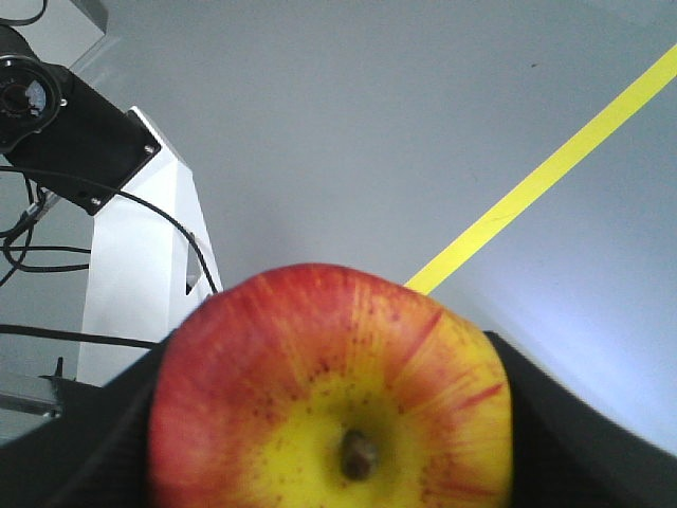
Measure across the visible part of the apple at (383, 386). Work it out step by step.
Actual size ≈ 5.9 cm
Edges: (157, 386), (508, 386)
Size in the image = 508 − 157 = 351 px
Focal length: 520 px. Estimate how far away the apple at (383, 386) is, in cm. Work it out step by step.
Depth = focal length × actual size / size in the image = 520 × 5.9 / 351 = 8.7 cm
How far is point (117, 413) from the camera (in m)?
0.081
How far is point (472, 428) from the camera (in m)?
0.084
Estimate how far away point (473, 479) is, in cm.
8.3
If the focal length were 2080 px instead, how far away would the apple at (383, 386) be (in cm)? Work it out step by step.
Depth = focal length × actual size / size in the image = 2080 × 5.9 / 351 = 35.0 cm
